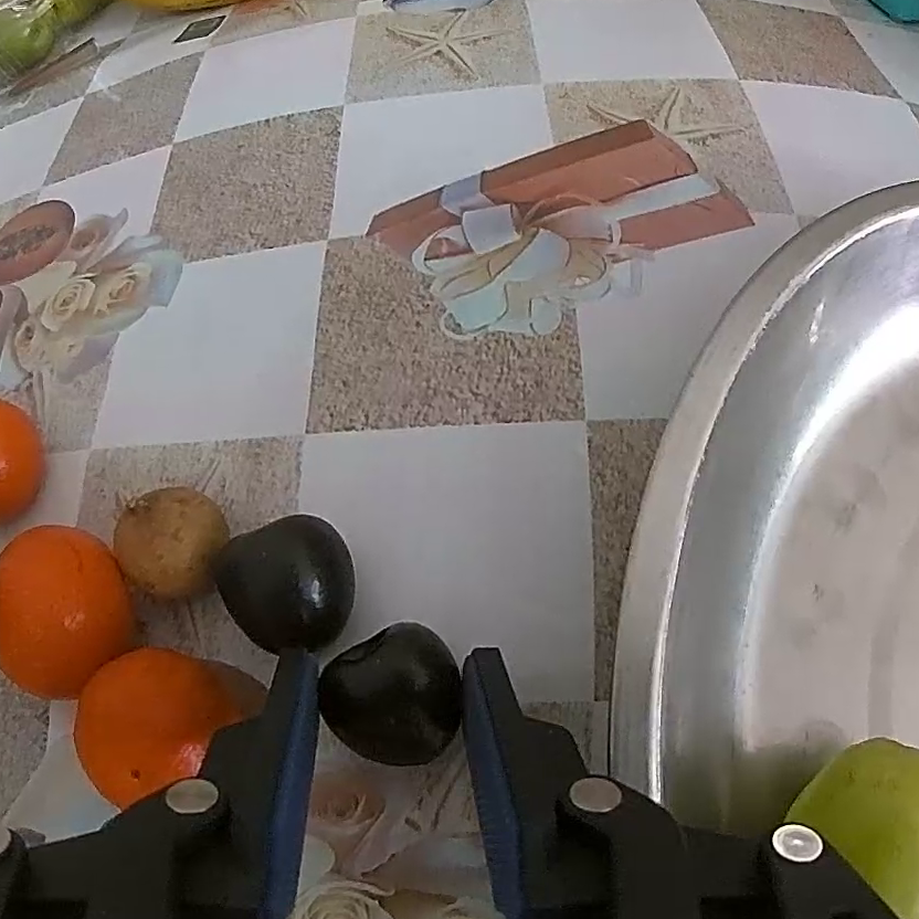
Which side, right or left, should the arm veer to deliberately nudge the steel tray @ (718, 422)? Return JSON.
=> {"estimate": "right"}
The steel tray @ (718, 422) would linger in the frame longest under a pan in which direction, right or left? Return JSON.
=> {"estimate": "right"}
